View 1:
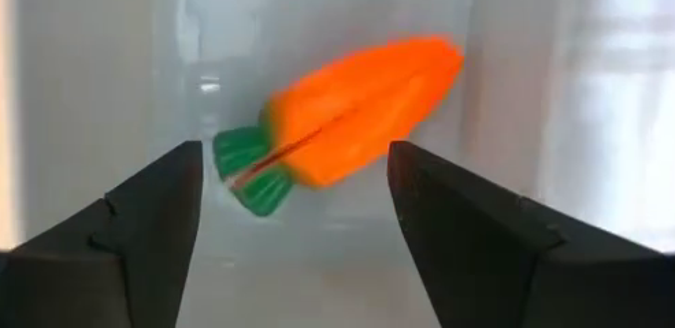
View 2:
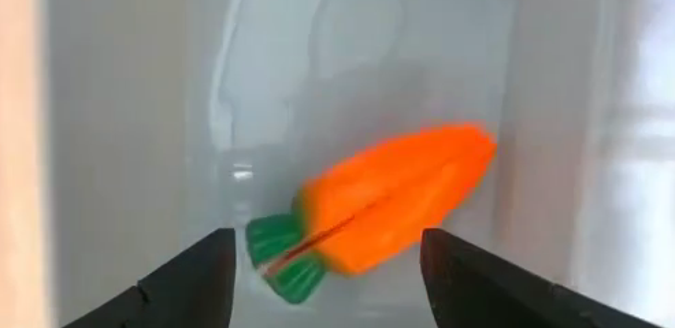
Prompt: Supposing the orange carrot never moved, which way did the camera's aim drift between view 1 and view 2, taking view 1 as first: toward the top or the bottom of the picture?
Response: The top

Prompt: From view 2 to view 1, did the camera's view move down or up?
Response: Down

